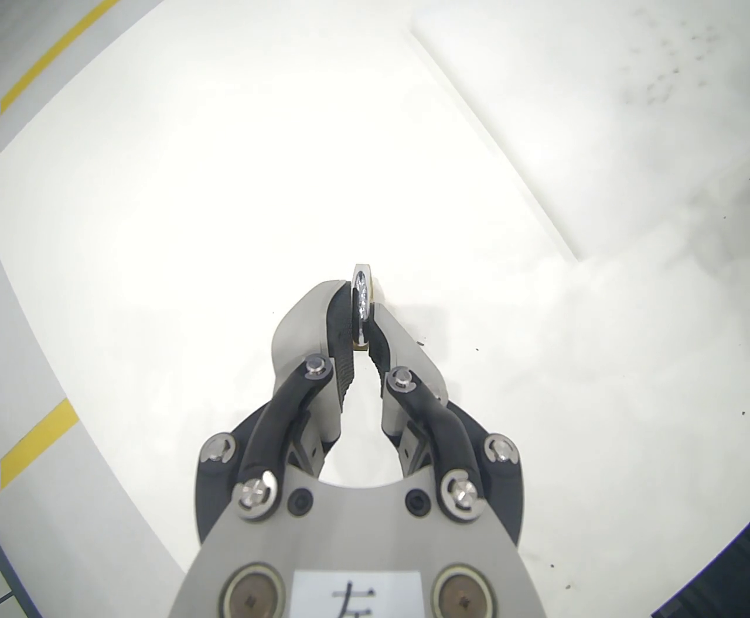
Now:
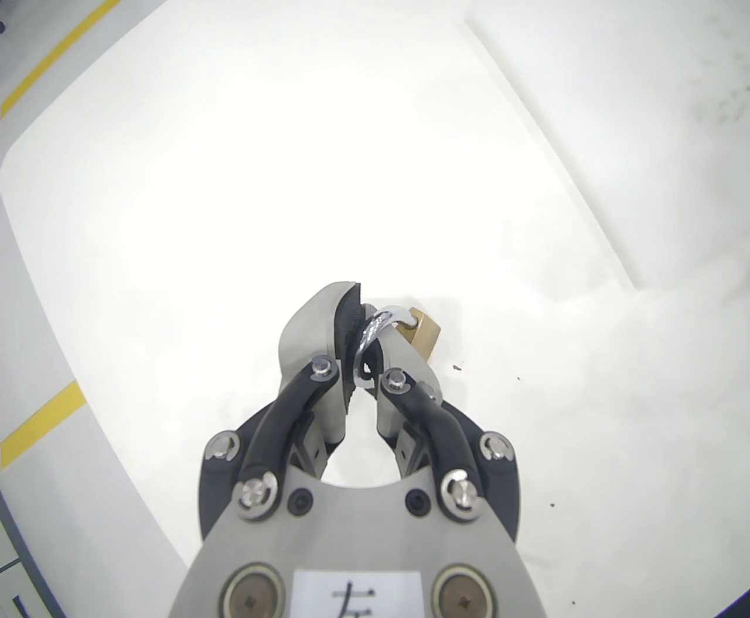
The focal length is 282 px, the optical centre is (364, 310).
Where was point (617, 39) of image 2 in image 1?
[552, 34]
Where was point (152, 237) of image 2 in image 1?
[132, 253]
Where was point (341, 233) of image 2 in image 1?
[312, 234]
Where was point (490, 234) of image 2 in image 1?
[449, 223]
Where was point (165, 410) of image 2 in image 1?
[155, 419]
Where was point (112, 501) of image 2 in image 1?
[109, 517]
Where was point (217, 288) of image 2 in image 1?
[198, 296]
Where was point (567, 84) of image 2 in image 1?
[508, 81]
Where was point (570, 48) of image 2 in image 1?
[509, 47]
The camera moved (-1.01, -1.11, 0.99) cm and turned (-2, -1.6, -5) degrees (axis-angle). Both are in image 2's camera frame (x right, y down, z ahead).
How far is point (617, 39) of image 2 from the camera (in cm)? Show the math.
Same point in image 1: (552, 34)
Lens distortion: too large to triangulate
Estimated depth ≈ 15.0 cm
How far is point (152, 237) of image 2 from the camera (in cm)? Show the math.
Same point in image 1: (132, 253)
Lens distortion: too large to triangulate
Estimated depth ≈ 18.2 cm
